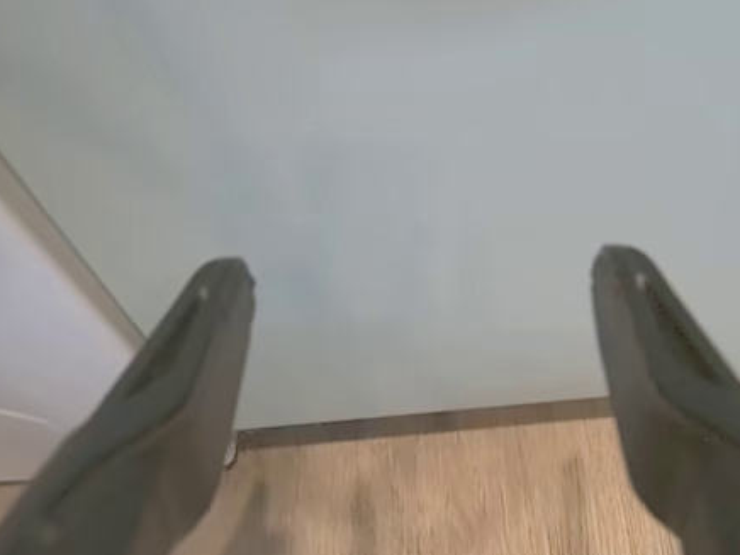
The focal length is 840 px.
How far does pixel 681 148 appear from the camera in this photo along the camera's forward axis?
0.213 m

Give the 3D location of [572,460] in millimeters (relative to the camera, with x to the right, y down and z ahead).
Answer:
(105, 94, 432)

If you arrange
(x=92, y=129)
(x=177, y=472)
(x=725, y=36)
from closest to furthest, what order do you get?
1. (x=177, y=472)
2. (x=725, y=36)
3. (x=92, y=129)

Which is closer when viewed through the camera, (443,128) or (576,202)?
(443,128)

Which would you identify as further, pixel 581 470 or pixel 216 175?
pixel 581 470

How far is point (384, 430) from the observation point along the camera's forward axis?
45.5cm

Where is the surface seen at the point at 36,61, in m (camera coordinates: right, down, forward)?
(-0.073, -0.047, 0.183)

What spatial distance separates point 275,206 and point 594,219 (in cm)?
9.4

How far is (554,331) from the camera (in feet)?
1.013

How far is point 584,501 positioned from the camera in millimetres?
421

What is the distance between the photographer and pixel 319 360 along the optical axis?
0.325 m

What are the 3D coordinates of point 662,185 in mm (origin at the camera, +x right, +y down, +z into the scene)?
(84, -26, 229)

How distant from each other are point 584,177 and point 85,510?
0.179 m

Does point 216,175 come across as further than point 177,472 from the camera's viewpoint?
Yes

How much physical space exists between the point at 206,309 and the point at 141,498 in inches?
0.87

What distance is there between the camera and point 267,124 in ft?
0.667

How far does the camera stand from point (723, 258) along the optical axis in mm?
267

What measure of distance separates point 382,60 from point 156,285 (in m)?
0.124

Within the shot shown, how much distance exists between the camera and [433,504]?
0.434m

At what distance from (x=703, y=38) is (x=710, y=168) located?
0.054m

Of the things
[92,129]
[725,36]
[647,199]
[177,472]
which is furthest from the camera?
[647,199]

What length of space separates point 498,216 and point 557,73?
2.44 inches

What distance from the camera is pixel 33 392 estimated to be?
34.5cm
